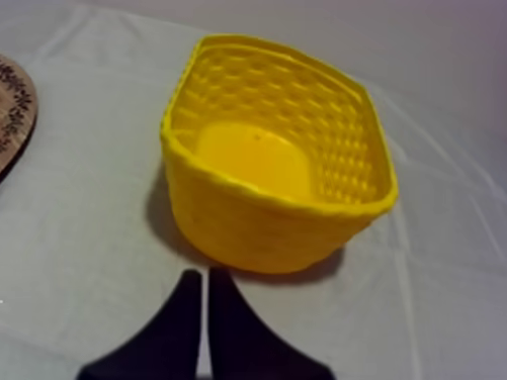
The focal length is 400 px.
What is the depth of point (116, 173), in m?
0.35
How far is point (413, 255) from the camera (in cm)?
37.2
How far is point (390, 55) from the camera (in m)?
0.59
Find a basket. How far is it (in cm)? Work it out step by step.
Position in the image: (255, 227)
Edge pixels: (164, 114), (383, 213)
Apparent size = sqrt((383 - 164)^2 + (213 - 114)^2) = 240 px
Physical size ≈ 16.2 cm
Distance = focal length * physical size / apparent size = 400 * 16.2 / 240 = 27.0 cm
